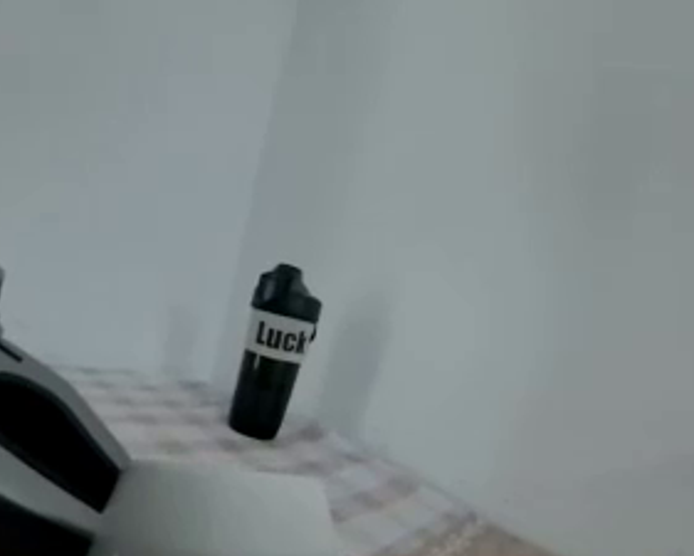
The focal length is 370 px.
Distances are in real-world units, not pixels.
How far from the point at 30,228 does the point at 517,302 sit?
0.702 metres

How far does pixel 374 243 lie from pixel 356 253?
0.106ft

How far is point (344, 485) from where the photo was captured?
0.368m

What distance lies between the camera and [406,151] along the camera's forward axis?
0.631 m

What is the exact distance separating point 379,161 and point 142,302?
1.575 ft

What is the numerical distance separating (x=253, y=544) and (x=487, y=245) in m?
0.515

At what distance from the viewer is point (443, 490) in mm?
445

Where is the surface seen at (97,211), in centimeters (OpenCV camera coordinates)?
(-40.4, -13.7, 54.6)

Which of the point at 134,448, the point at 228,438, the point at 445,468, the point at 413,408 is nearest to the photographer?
the point at 134,448

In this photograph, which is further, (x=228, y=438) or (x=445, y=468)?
(x=445, y=468)

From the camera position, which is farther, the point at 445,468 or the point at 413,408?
the point at 413,408

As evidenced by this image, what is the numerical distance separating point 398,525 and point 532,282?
325 millimetres

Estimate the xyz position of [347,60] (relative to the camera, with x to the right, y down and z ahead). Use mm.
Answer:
(23, -430, 755)

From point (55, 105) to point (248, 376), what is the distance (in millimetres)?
543

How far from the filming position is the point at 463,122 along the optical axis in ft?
1.940

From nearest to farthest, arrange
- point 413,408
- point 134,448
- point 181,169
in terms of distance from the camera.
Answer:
point 134,448, point 413,408, point 181,169

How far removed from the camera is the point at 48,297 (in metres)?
0.477

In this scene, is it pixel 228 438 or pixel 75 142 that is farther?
pixel 75 142

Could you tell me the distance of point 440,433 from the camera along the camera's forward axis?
47.8 centimetres

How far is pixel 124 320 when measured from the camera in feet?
1.925

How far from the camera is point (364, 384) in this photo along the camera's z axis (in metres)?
0.557

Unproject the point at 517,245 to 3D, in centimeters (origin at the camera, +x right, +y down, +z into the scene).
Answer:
(21.6, -4.6, 50.4)

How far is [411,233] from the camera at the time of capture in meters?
0.589
